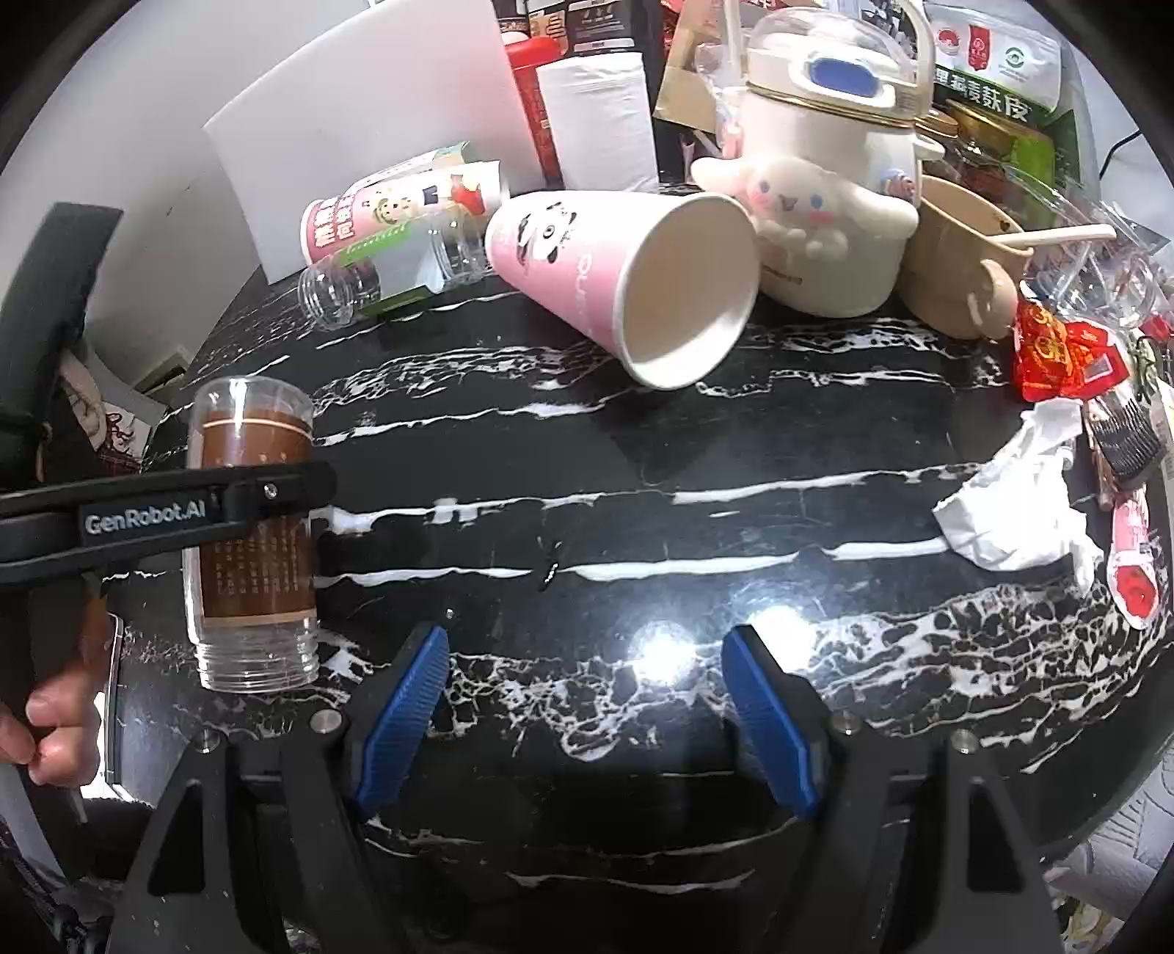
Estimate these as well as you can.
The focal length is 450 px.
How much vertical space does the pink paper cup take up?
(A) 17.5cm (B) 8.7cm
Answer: (B)
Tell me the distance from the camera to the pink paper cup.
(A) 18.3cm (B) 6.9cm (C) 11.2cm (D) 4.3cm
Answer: (A)
